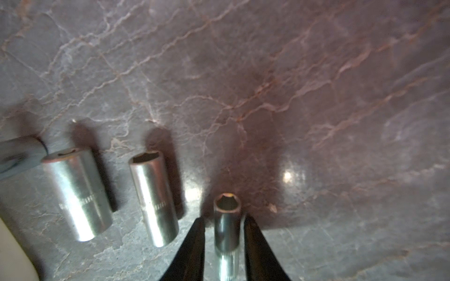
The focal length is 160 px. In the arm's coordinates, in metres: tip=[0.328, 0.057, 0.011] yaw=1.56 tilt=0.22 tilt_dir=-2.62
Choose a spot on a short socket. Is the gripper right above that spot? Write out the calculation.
Short socket: pixel (147, 166)
Going straight down, the gripper lands at: (223, 228)
Gap right in the image ≈ -0.034 m
Gap up in the image ≈ 0.042 m
Image right, in the arm's axes = (cos(yaw), sin(yaw)) = (cos(1.56), sin(1.56)) = (0.011, 1.000)
Image up, in the arm's axes = (-sin(yaw), cos(yaw)) = (-1.000, 0.011)
Move = gap right * image right + gap up * image up = -0.034 * (0.011, 1.000) + 0.042 * (-1.000, 0.011) = (-0.042, -0.034) m
Goal = tip + move = (0.328, 0.057) + (-0.042, -0.034) = (0.286, 0.023) m
Length of the move = sqrt((-0.042)^2 + (-0.034)^2) = 0.054 m
Lined up (within 0.02 m)? 0.054 >= 0.02, so no
